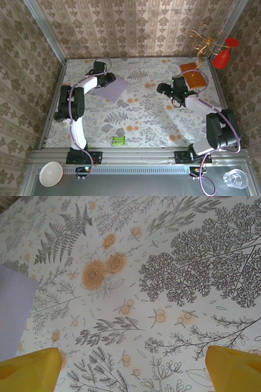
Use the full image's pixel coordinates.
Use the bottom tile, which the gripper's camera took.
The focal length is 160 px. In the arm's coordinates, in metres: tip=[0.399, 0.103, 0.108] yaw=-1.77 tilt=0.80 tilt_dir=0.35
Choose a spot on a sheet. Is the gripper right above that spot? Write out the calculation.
Sheet: at (12, 304)
Spot straight below the gripper: (173, 342)
Offset right in the picture ≈ -0.335 m
Offset up in the picture ≈ 0.071 m
Picture right, in the arm's axes = (cos(yaw), sin(yaw)) = (cos(-1.77), sin(-1.77)) = (-0.198, -0.980)
Picture up, in the arm's axes = (-sin(yaw), cos(yaw)) = (0.980, -0.198)
Move = offset right × picture right + offset up × picture up = -0.335 × (-0.198, -0.980) + 0.071 × (0.980, -0.198) = (0.136, 0.314) m
Target = tip + move = (0.399, 0.103) + (0.136, 0.314) = (0.535, 0.417) m
Length of the move = √(0.136² + 0.314²) = 0.342 m
Lined up (within 0.02 m)? 0.342 ≥ 0.02, so no
